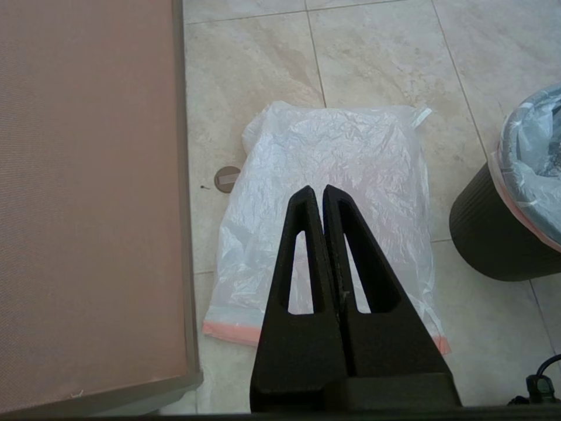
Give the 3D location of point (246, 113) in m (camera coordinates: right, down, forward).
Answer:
(-0.072, -0.206, 0.814)

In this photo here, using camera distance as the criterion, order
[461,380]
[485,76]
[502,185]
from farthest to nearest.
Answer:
[485,76]
[461,380]
[502,185]

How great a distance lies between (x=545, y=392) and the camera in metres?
0.434

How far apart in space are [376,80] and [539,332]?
1.931 feet

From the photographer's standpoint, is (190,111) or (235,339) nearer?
(235,339)

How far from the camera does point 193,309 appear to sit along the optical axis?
630 mm

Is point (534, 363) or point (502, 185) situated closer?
point (502, 185)

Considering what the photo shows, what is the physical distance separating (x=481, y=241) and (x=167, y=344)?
19.77 inches

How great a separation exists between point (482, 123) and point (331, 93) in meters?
0.326

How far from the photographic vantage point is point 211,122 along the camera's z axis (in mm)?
804

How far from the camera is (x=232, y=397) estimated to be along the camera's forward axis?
61.6 cm

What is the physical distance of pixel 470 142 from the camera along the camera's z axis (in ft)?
2.551

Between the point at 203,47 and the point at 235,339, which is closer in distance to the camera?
the point at 235,339

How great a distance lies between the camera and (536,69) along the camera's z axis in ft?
2.756

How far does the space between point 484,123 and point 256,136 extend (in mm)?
490

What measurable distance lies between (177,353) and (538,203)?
495 mm

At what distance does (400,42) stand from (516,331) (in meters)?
0.659

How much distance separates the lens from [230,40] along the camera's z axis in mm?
900

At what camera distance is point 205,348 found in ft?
2.034

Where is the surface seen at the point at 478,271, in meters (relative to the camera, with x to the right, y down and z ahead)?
(0.363, 0.112, 0.684)

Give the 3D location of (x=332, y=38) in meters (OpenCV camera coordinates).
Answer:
(0.123, -0.404, 0.894)

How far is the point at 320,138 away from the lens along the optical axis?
67.4 cm

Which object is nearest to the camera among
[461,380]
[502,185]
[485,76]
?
[502,185]
